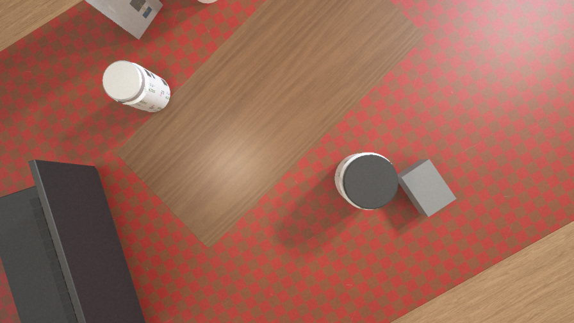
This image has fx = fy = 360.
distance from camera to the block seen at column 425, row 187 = 56 centimetres
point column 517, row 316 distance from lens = 128 centimetres
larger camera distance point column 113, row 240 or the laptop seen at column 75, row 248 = Point column 113, row 240
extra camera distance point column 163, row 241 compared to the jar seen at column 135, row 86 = 11 centimetres
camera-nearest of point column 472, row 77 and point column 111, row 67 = Point column 111, row 67
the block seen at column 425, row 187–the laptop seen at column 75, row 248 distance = 50 centimetres
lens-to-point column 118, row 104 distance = 63 centimetres
